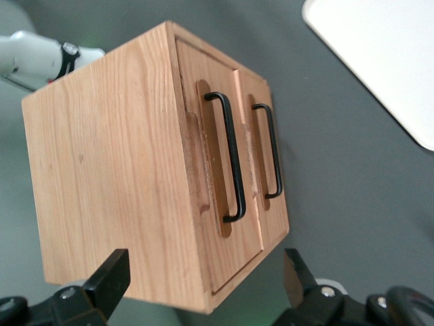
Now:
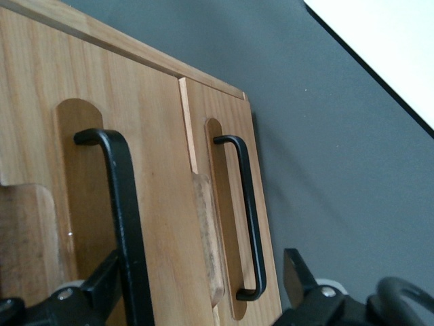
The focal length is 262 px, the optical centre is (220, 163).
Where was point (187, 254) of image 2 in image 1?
[241, 165]
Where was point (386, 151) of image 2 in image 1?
[356, 115]
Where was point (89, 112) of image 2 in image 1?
[206, 86]
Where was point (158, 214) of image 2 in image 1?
hidden
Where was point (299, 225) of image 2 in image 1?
[301, 166]
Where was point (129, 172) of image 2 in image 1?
[230, 110]
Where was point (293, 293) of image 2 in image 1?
on the gripper
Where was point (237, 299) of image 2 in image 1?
[265, 198]
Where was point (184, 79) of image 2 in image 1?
[237, 71]
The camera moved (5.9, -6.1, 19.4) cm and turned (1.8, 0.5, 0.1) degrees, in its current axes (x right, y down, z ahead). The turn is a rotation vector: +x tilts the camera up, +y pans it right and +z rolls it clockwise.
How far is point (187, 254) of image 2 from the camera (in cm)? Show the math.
In image 1: (241, 165)
Lens distortion: small
With the camera's turn undone = (241, 165) rotated by (-1.8, -0.5, -0.1) degrees = (239, 173)
Disparity in y = 173 − 254 = -81 px
Pixels from centre = 173 − 163 = 10 px
Depth = (focal length × move down − pixels from centre × move ahead) ÷ disparity = (262 × (-6.1) − 10 × 19.4) ÷ (-81) = (-1598.2 − 194) ÷ (-81) = -1792.2 ÷ (-81) = 22.1 cm
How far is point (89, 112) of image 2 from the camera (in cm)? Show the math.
In image 1: (206, 86)
Lens distortion: small
With the camera's turn undone = (206, 86) rotated by (-1.8, -0.5, -0.1) degrees = (204, 95)
Disparity in x = 204 − 89 = 115 px
Pixels from centre = 204 − 220 = -16 px
Depth = (focal length × move right − pixels from centre × move ahead) ÷ disparity = (262 × 5.9 − (-16) × 19.4) ÷ 115 = (1545.8 − (-310.4)) ÷ 115 = 1856.2 ÷ 115 = 16.1 cm
